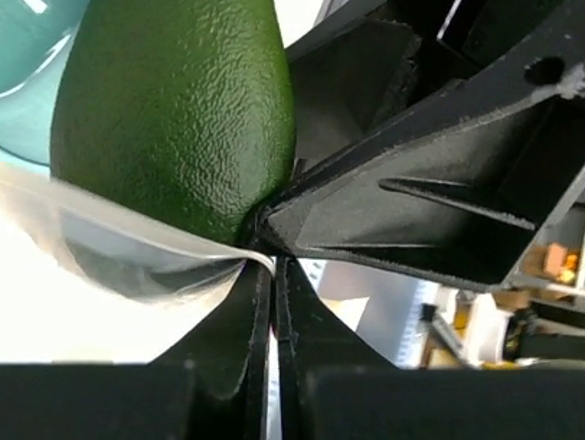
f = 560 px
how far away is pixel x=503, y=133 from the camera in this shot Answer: About 14.9 centimetres.
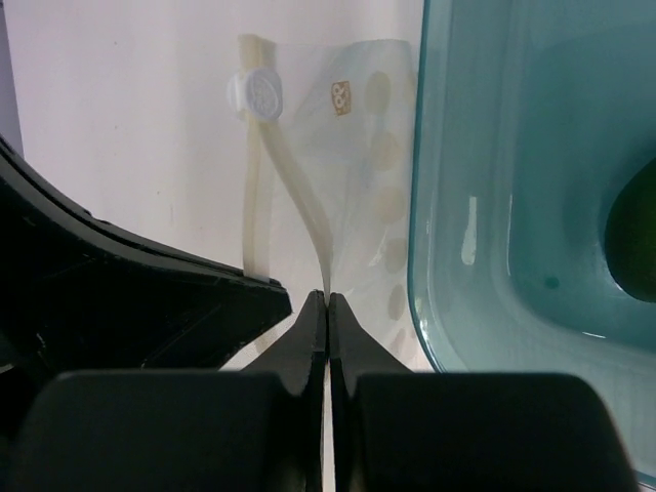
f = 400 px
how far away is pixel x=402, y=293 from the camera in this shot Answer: About 28.1 centimetres.
